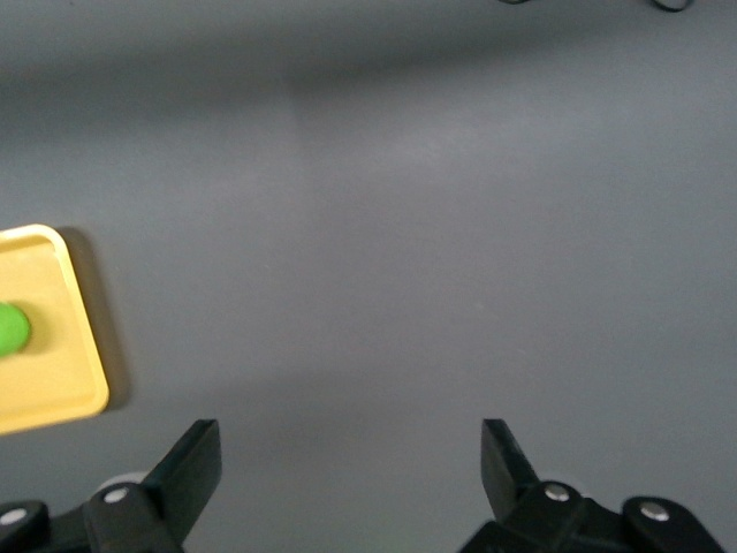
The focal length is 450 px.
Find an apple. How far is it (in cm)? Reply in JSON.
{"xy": [13, 330], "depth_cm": 58.4}
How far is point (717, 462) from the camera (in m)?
0.622
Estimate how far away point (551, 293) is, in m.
0.599
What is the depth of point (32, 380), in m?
0.630
